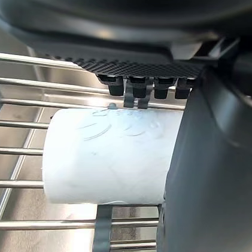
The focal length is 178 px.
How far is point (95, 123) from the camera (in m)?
0.127
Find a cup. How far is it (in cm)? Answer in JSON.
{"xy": [108, 156], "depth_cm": 11.9}
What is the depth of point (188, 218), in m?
0.064
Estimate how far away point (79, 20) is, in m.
0.046
